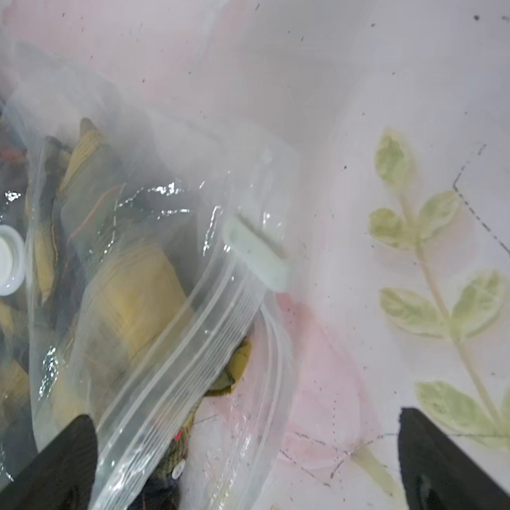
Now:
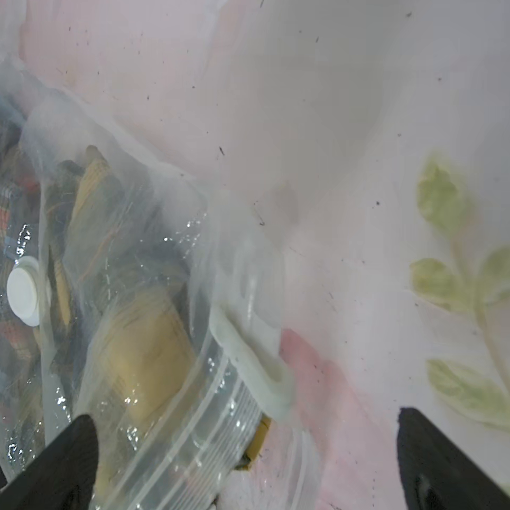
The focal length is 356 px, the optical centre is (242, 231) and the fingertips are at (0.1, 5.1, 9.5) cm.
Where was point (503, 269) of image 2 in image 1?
[435, 212]
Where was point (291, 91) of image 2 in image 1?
[278, 77]
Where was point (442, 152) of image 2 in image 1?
[394, 127]
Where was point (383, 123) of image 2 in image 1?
[351, 105]
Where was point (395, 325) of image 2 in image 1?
[356, 264]
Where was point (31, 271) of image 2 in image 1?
[7, 239]
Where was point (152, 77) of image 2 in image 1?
[149, 62]
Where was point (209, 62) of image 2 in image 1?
[206, 51]
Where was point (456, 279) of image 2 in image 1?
[403, 222]
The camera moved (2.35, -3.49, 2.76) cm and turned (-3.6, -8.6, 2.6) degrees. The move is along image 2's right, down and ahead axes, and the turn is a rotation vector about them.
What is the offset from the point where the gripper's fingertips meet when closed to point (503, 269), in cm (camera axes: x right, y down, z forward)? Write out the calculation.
In image 1: (435, 212)
Lens distortion: small
Corrected for the turn = (435, 212) rotated by (3.6, 8.6, -2.6) degrees = (511, 175)
Disparity in y = 175 - 269 = -94 px
Pixels from centre = 175 - 231 = -56 px
Depth = (focal length · move down - pixels from centre · move ahead) / disparity = (356 · (-3.49) - (-56) · 2.76) / (-94) = (-1242.44 - (-154.56)) / (-94) = -1087.88 / (-94) = 11.6 cm
Right of the camera = (x - centre x) · depth / focal length = (503 - 242) · 11.6 / 356 = 8.5 cm
Down from the camera = (y - centre y) · depth / focal length = (269 - 231) · 11.6 / 356 = 1.2 cm
From the fingertips = (right, down, depth) - fingertips = (8.5, 1.2, 11.6) - (0.1, 5.1, 9.5) = (8.4, -3.9, 2.1) cm
Is that point where the fingertips would close? no
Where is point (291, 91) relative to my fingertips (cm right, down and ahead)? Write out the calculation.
In image 1: (278, 77)
Lens distortion: small, but non-square pixels can throw off triangulation
Estimated depth ≈ 16.4 cm
Right of the camera ≈ 2.3 cm
Down from the camera ≈ -6.0 cm
From the fingertips = (right, down, depth) - fingertips = (2.3, -6.0, 16.4) - (0.1, 5.1, 9.5) = (2.2, -11.1, 6.9) cm
Is that point where the fingertips would close? no
